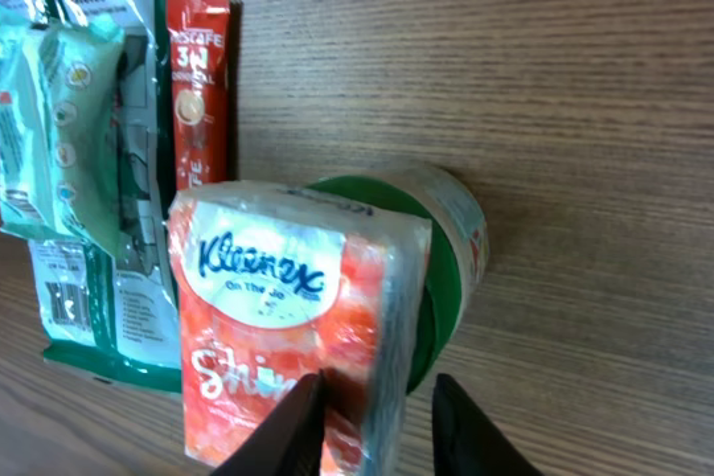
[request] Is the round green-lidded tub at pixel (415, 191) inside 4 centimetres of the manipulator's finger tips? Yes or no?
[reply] No
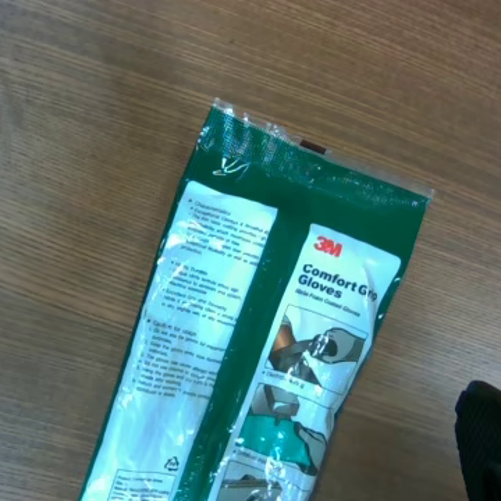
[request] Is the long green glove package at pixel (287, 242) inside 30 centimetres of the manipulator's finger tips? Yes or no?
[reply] Yes
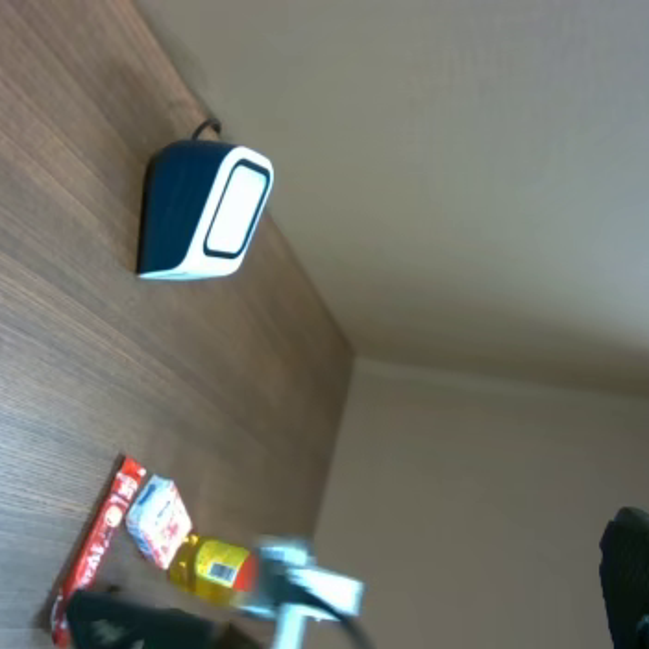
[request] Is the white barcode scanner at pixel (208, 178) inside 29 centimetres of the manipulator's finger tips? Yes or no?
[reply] No
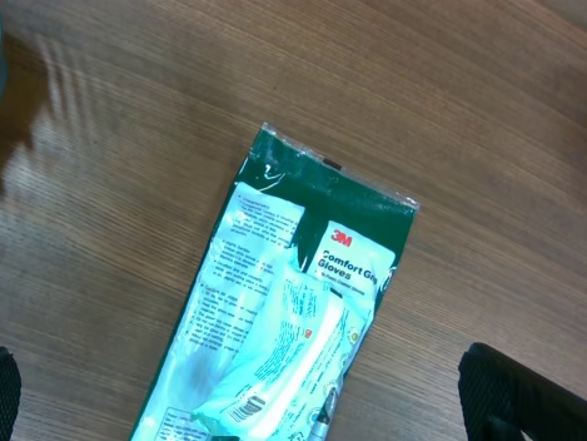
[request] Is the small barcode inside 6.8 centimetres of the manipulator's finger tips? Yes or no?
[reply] No
